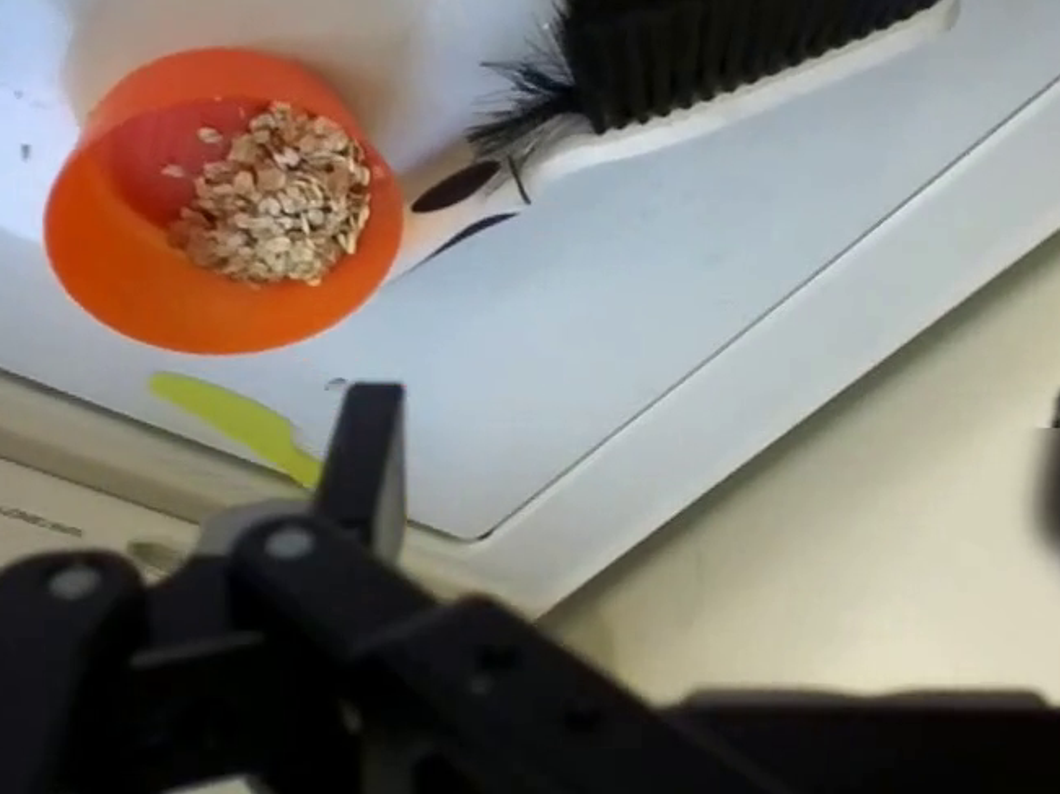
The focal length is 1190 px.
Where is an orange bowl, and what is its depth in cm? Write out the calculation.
Position in the image: (134, 282)
Edges: (122, 81), (305, 339)
Size in pixels = sqrt((305 - 122)^2 + (339 - 81)^2) = 316 px
Real size ≈ 11.6 cm
Distance from the camera = focal length * real size / size in pixels = 1190 * 11.6 / 316 = 43.7 cm
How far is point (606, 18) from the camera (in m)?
0.409
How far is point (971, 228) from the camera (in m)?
0.581
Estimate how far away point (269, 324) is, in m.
0.455
